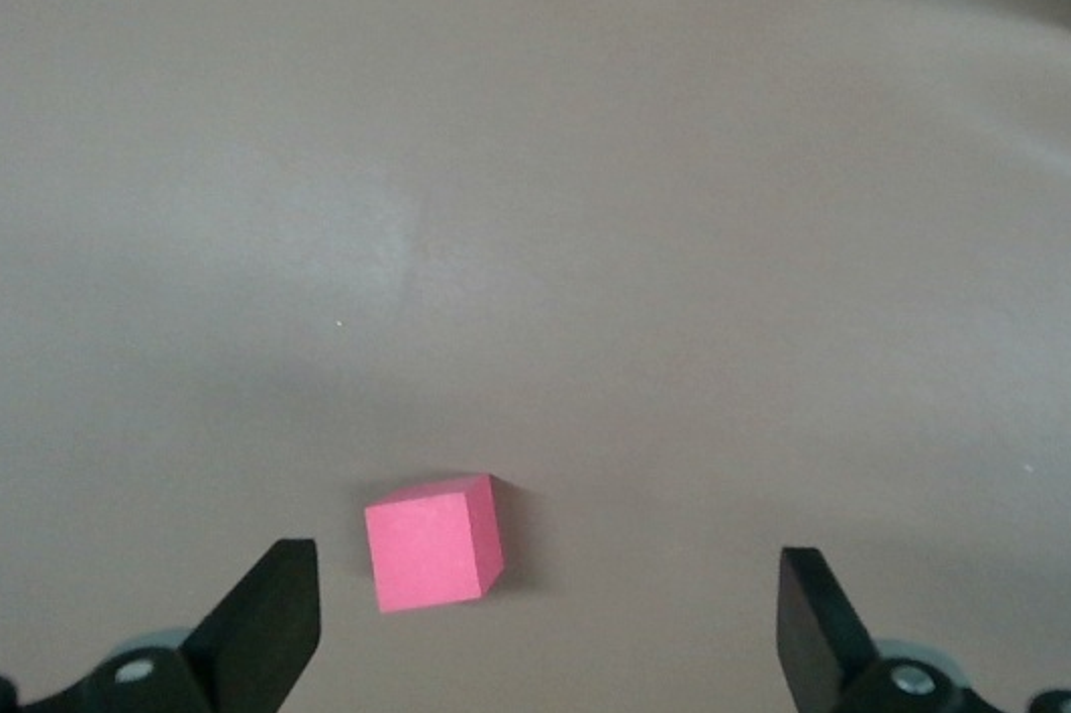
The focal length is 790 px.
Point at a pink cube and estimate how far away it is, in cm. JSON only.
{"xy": [435, 542], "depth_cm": 43.2}
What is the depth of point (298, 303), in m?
0.512
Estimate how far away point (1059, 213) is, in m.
0.463
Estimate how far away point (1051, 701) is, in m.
0.099
